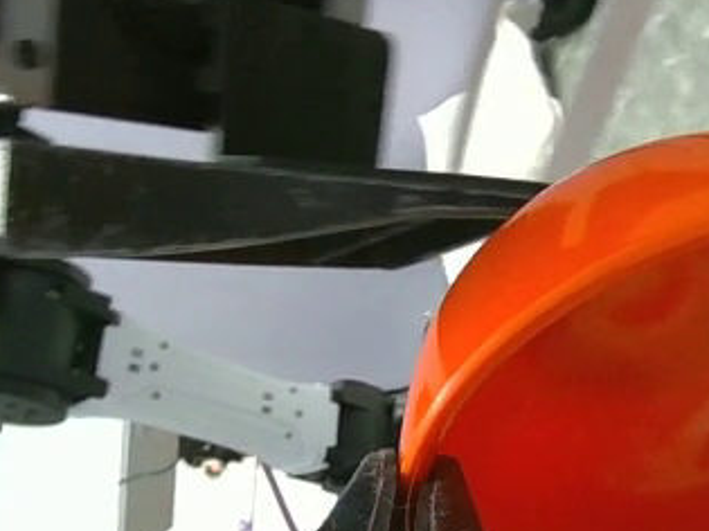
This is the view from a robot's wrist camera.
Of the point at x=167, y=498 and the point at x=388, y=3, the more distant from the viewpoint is the point at x=167, y=498.
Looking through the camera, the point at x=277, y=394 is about 64cm away.
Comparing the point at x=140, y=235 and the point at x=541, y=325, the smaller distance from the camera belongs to the point at x=541, y=325.
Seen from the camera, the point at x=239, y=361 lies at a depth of 106cm.
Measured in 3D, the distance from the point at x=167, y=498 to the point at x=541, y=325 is 130cm.
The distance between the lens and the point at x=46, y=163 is 17cm.
